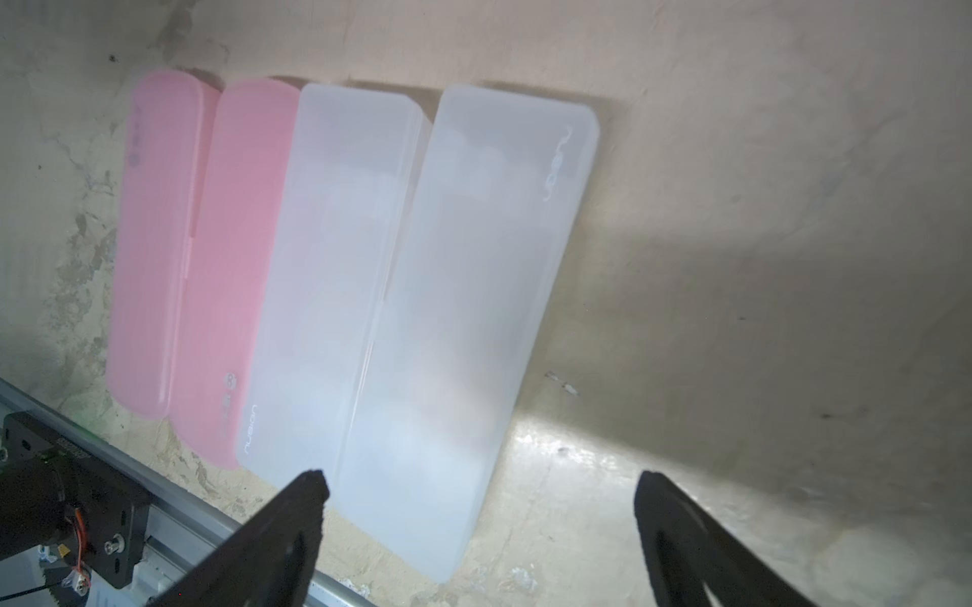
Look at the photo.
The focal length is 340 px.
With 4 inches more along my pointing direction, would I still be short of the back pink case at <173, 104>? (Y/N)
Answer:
Y
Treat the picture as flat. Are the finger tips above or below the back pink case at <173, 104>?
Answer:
below
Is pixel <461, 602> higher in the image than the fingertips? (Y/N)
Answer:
N
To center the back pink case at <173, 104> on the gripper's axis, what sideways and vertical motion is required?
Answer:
left: 8.0 inches, then up: 3.8 inches
